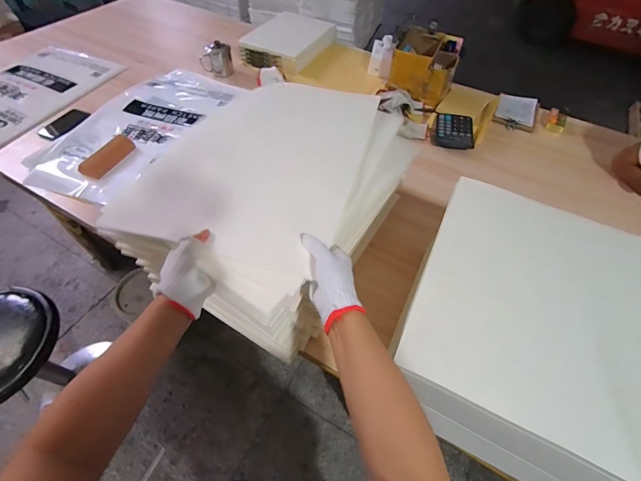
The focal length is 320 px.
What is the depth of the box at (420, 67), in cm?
116.9
